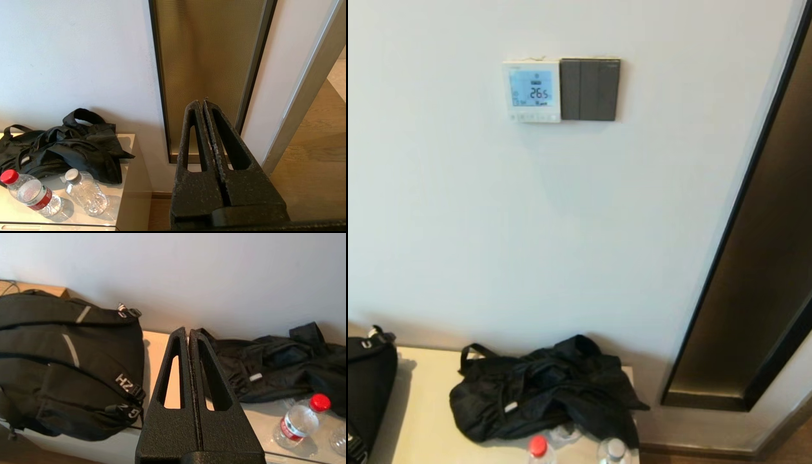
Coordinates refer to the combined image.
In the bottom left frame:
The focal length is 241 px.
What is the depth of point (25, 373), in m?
0.472
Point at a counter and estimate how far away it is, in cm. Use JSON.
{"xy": [156, 342], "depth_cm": 80.4}
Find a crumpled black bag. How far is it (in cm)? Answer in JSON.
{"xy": [286, 367], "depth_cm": 61.4}
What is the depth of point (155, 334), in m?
0.829
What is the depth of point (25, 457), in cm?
109.3
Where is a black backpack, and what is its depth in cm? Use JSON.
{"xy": [38, 363], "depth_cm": 48.1}
